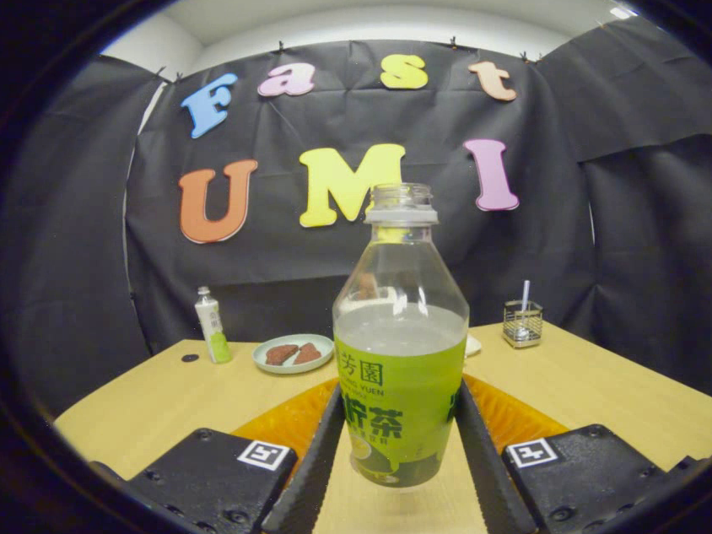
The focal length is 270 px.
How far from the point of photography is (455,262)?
772 mm

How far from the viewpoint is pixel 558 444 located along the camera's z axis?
51mm

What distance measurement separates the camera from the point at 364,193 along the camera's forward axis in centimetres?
78.9

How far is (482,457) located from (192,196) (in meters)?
1.021

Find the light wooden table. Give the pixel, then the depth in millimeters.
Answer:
(606, 393), 240 millimeters

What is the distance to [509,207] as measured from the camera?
755 millimetres

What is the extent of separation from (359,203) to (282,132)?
0.416 meters

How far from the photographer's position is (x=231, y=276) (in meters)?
0.792

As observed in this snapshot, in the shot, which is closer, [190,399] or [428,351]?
[428,351]

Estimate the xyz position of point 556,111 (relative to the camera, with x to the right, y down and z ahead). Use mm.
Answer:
(796, -769, 705)

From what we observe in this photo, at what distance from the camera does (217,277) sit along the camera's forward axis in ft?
2.597

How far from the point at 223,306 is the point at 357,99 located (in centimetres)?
91.1

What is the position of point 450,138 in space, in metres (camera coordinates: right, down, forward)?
(0.296, -0.490, 0.761)

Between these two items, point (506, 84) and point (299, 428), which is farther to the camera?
point (506, 84)

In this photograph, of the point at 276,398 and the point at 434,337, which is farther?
the point at 276,398

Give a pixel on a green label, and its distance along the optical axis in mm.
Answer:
[400, 407], 102 mm

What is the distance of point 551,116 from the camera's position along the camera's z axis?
71.5 cm

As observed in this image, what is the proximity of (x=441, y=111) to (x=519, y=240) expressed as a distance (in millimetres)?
582

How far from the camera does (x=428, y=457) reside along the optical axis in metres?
0.111
